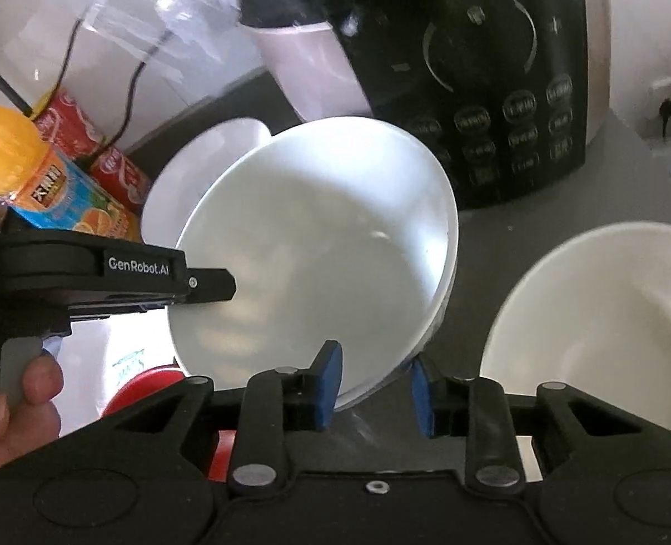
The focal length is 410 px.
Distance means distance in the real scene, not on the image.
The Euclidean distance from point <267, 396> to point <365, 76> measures 16.1 cm.
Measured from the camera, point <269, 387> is 8.8 cm away.
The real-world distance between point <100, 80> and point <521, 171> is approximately 48.5 cm.
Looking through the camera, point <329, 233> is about 21.1 cm away.
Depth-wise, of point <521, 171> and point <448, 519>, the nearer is point <448, 519>.
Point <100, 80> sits 41.7 cm from the camera.
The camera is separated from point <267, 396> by 8.4 cm.
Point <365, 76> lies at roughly 18.6 cm from the camera.
